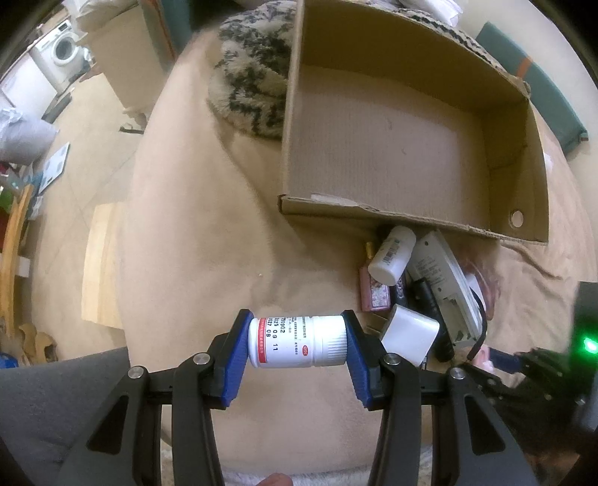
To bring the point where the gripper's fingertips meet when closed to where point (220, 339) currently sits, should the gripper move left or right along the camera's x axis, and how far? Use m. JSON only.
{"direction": "left", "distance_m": 0.033}

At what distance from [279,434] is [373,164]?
0.27 m

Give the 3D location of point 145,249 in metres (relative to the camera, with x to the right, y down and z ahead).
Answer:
(-0.143, -0.005, 0.184)

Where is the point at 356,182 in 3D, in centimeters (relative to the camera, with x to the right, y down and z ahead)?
(5.8, -7.0, 21.1)

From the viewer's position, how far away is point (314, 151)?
207mm

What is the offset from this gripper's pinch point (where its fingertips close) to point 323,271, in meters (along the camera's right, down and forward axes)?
(0.023, -0.021, 0.062)

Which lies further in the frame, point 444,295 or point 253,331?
point 444,295

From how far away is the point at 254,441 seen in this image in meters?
0.15

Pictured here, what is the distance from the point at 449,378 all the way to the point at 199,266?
18.9 cm

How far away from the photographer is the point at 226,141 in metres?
0.21

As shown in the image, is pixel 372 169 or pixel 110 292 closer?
pixel 372 169

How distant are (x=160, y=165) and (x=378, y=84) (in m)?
0.27

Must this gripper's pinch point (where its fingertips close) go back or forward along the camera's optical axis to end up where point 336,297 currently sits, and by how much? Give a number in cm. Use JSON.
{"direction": "forward", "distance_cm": 5.8}

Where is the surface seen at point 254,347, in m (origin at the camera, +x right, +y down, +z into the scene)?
(-0.019, 0.042, 0.098)

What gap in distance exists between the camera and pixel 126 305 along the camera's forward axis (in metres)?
0.17

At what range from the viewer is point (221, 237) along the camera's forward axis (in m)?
0.19

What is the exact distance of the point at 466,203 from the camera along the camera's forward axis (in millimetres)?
221

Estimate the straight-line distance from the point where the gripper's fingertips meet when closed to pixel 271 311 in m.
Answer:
0.06

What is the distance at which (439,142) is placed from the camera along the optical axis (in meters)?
0.21

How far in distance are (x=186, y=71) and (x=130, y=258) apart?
31.0 cm

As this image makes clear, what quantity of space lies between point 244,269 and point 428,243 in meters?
0.16

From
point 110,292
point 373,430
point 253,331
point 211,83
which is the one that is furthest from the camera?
point 110,292

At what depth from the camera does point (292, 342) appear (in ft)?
0.32

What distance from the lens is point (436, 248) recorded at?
0.18m

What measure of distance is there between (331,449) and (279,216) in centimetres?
22.3

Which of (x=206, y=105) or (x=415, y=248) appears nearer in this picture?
(x=415, y=248)

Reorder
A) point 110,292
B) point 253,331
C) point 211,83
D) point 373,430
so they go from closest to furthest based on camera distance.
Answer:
point 253,331 → point 373,430 → point 211,83 → point 110,292
